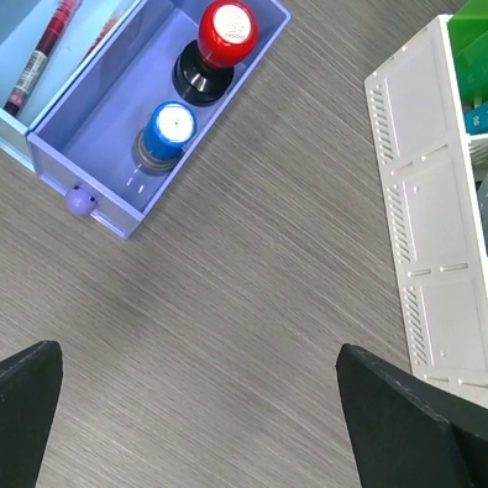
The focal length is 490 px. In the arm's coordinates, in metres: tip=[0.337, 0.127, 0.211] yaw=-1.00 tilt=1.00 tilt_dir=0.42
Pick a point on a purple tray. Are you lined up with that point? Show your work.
Purple tray: at (82, 143)
Going straight down, the gripper lands at: (136, 348)
Offset right in the image ≈ -0.042 m
Offset up in the image ≈ 0.140 m
Image right, in the arm's axes = (cos(yaw), sin(yaw)) = (cos(-1.00), sin(-1.00)) = (0.540, -0.841)
Image up, in the arm's axes = (-sin(yaw), cos(yaw)) = (0.841, 0.540)
Move = offset right × image right + offset up × image up = -0.042 × (0.540, -0.841) + 0.140 × (0.841, 0.540) = (0.095, 0.111) m
New position = tip + move = (0.337, 0.127) + (0.095, 0.111) = (0.432, 0.238) m
Length of the move = √(0.095² + 0.111²) = 0.146 m
Lined up (within 0.02 m)? 0.146 ≥ 0.02, so no
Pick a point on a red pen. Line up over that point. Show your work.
Red pen: at (29, 75)
Going straight down, the gripper lands at: (136, 348)
Offset right in the image ≈ -0.077 m
Offset up in the image ≈ 0.179 m
Image right, in the arm's axes = (cos(yaw), sin(yaw)) = (cos(-1.00), sin(-1.00)) = (0.540, -0.841)
Image up, in the arm's axes = (-sin(yaw), cos(yaw)) = (0.841, 0.540)
Move = offset right × image right + offset up × image up = -0.077 × (0.540, -0.841) + 0.179 × (0.841, 0.540) = (0.109, 0.161) m
New position = tip + move = (0.337, 0.127) + (0.109, 0.161) = (0.446, 0.288) m
Length of the move = √(0.109² + 0.161²) = 0.194 m
Lined up already (within 0.02 m)? 0.194 ≥ 0.02, so no
